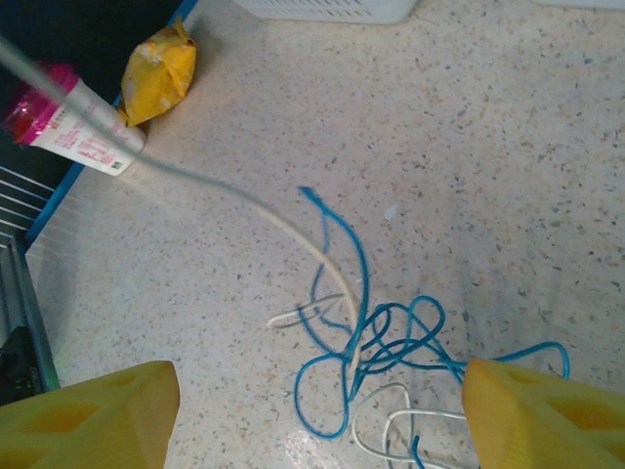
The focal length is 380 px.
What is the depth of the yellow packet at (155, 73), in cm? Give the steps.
Physical size ≈ 7.7 cm
Edges: (136, 46), (177, 104)
Size in pixels = sqrt((177 - 136)^2 + (104 - 46)^2) = 71 px
Distance from the camera = focal length * physical size / size in pixels = 380 * 7.7 / 71 = 41.2 cm
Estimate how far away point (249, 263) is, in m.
0.271
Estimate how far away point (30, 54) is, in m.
0.495
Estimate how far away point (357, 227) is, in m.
0.231
